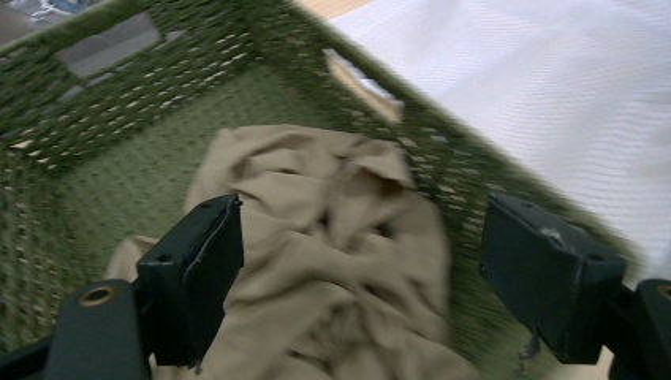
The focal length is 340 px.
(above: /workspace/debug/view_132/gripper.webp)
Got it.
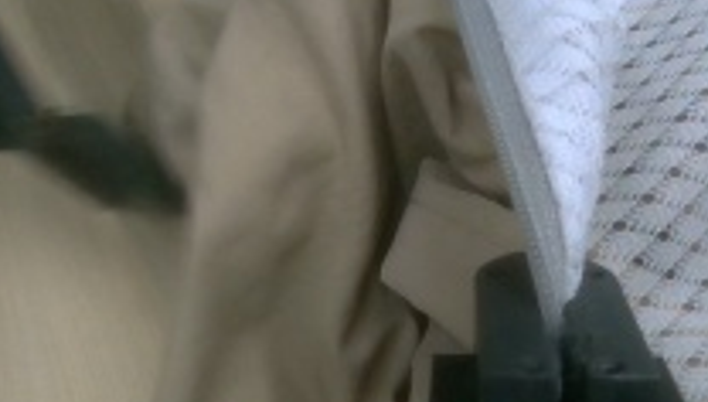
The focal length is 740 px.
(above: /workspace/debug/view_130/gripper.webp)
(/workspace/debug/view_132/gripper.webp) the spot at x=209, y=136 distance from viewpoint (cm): 34.7
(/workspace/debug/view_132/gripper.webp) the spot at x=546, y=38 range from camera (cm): 37.5
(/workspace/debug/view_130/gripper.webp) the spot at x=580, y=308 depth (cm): 8.8
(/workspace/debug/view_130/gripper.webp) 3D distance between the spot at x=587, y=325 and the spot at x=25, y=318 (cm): 18.9
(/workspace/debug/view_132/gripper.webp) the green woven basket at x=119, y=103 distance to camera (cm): 34.1
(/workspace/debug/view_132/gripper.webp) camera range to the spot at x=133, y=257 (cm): 27.0
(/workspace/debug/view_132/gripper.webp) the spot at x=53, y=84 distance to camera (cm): 30.3
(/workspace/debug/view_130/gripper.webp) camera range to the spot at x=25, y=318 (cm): 22.8
